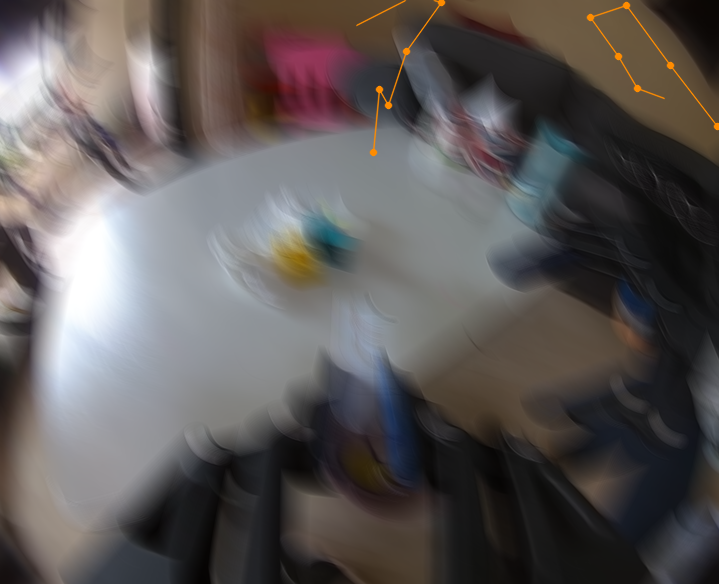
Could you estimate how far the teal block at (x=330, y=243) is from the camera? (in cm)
26.3 cm.
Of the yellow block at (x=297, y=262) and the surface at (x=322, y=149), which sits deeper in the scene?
The surface at (x=322, y=149).
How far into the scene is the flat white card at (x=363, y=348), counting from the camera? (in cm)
12.7 cm.
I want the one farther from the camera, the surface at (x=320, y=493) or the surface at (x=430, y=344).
The surface at (x=320, y=493).
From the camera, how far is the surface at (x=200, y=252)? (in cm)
27.5 cm.
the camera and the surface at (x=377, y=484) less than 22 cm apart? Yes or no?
No.
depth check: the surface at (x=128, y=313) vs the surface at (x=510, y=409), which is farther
The surface at (x=510, y=409).
